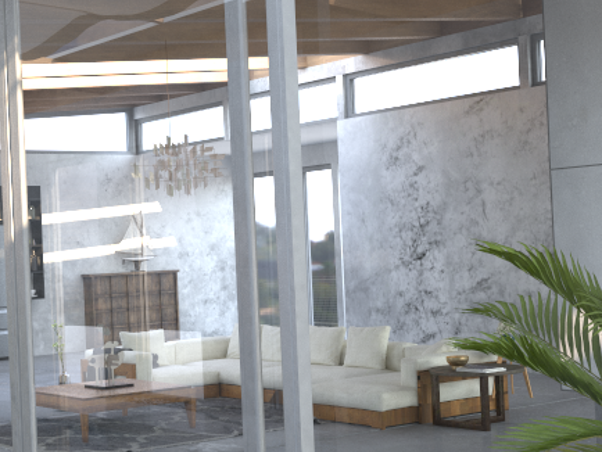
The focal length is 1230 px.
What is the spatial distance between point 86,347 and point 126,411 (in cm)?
35

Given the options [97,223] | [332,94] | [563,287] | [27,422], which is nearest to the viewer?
[563,287]

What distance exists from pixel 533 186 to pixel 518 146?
0.11m

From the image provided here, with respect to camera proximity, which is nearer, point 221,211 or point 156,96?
point 221,211

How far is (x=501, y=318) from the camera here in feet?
10.3

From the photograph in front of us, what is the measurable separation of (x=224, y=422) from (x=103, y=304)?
821mm

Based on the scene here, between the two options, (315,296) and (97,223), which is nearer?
(315,296)

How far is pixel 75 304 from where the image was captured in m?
4.65

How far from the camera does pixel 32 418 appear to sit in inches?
195

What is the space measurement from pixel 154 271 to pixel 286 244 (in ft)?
2.44

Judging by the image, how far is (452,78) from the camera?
324 centimetres

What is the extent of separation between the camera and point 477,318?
3190 mm

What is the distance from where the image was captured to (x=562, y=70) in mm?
2970

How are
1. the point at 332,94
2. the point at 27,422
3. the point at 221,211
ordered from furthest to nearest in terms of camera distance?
the point at 27,422
the point at 221,211
the point at 332,94

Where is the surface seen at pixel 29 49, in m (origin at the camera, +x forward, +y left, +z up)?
(4.90, 1.09, 0.71)

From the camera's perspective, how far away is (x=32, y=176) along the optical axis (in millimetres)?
4905

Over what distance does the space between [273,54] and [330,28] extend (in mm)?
189

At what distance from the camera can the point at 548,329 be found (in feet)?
9.89

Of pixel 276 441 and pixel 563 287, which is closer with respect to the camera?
pixel 563 287

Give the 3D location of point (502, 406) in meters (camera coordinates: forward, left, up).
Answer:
(3.13, -0.50, -0.45)

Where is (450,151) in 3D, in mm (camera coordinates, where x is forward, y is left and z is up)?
(3252, -387, 193)

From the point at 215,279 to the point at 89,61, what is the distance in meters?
1.11

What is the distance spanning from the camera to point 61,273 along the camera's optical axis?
15.5 feet
